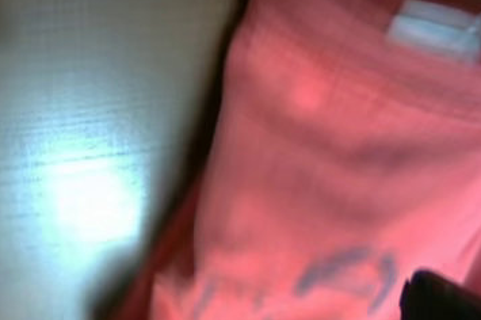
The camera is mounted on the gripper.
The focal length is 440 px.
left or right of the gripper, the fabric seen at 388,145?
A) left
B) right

B

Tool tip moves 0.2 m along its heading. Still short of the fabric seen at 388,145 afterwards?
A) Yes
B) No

B

